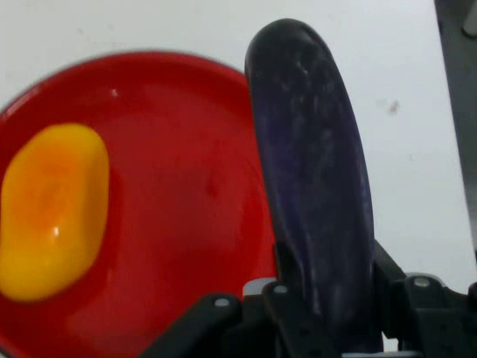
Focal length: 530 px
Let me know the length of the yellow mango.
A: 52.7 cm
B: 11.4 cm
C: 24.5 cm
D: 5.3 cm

B: 11.4 cm

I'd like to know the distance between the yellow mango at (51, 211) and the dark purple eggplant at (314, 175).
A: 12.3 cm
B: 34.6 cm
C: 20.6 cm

C: 20.6 cm

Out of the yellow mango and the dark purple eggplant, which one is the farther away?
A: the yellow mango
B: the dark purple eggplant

A: the yellow mango

